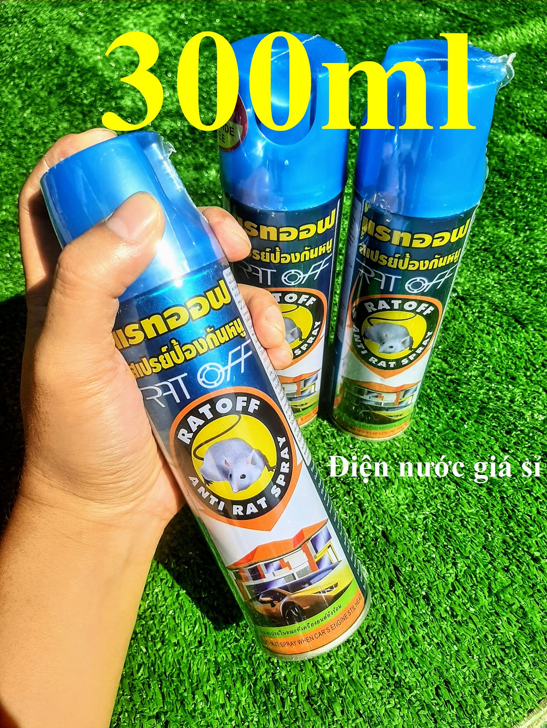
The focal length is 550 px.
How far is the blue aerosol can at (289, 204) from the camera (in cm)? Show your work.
Endpoints: (299, 34), (299, 426)
True size ≈ 20.2 cm
Size in the image = 426 - 34 = 392 px
Depth = focal length * true size / size in the image = 550 * 20.2 / 392 = 28.3 cm
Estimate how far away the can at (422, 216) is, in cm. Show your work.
Endpoints: (450, 45), (347, 433)
True size ≈ 20.6 cm
Size in the image = sqrt((450 - 347)^2 + (433 - 45)^2) = 401 px
Depth = focal length * true size / size in the image = 550 * 20.6 / 401 = 28.3 cm
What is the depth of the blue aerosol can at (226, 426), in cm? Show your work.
Endpoints: (90, 147), (336, 645)
True size ≈ 22.9 cm
Size in the image = sqrt((336 - 90)^2 + (645 - 147)^2) = 555 px
Depth = focal length * true size / size in the image = 550 * 22.9 / 555 = 22.7 cm
